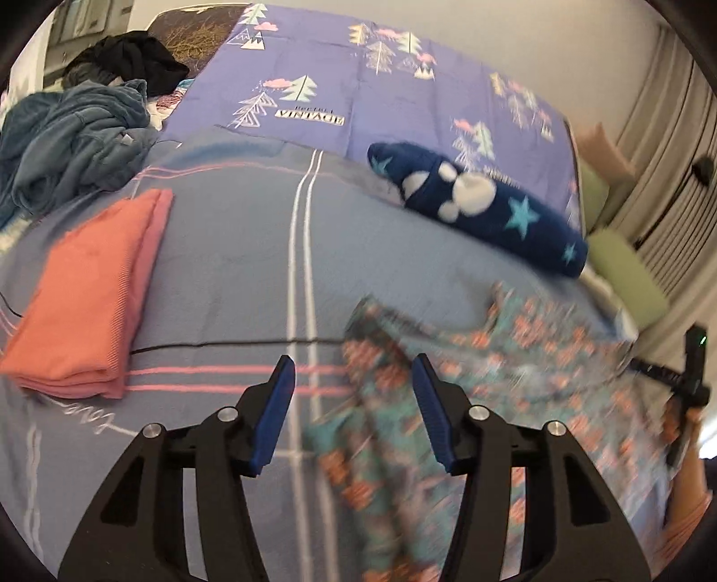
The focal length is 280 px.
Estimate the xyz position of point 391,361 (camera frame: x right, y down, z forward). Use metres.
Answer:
(0.022, 0.044, 0.166)

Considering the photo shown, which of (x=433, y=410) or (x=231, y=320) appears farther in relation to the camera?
(x=231, y=320)

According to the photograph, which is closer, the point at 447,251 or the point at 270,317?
the point at 270,317

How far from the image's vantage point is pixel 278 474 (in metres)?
0.117

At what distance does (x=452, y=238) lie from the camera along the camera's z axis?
0.331m

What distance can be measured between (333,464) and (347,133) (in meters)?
0.631

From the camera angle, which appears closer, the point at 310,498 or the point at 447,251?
the point at 310,498

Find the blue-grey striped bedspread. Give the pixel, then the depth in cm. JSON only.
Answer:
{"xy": [224, 251], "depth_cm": 23.8}

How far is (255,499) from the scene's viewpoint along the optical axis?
0.345 feet

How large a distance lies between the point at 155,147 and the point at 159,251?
345mm

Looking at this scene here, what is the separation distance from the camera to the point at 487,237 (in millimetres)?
345

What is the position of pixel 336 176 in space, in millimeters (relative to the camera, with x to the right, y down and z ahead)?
(-31, -185, 415)

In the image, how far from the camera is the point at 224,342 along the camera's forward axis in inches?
6.80

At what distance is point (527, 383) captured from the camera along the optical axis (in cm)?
19.3

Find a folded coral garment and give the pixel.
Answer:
(90, 291)

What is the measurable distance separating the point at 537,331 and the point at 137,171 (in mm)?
679

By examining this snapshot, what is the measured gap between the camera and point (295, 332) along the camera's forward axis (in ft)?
0.590

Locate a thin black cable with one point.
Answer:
(224,343)

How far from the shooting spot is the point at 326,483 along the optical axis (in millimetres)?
116

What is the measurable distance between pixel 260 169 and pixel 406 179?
212 mm

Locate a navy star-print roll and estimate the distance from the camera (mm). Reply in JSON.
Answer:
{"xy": [484, 211], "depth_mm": 332}
